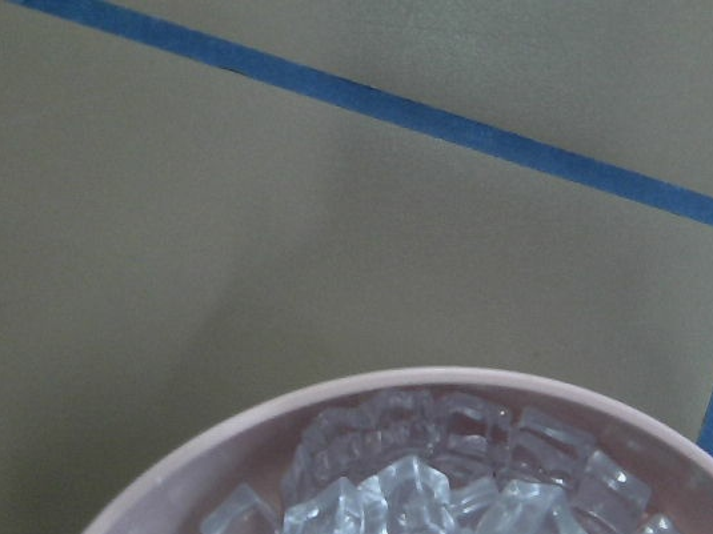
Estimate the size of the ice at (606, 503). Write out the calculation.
Real size ≈ 2.2 cm
Edges: (579, 483), (636, 526)
Size in the image = √((636 − 579)² + (526 − 483)²) = 71 px
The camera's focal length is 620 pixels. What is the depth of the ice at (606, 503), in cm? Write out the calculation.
Depth = focal length × real size ÷ size in the image = 620 × 2.2 ÷ 71 = 19.2 cm
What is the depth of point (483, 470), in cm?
18.9
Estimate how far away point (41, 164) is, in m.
0.218
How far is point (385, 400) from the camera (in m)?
0.181
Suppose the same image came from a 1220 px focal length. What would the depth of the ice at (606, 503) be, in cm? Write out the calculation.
Depth = focal length × real size ÷ size in the image = 1220 × 2.2 ÷ 71 = 37.8 cm
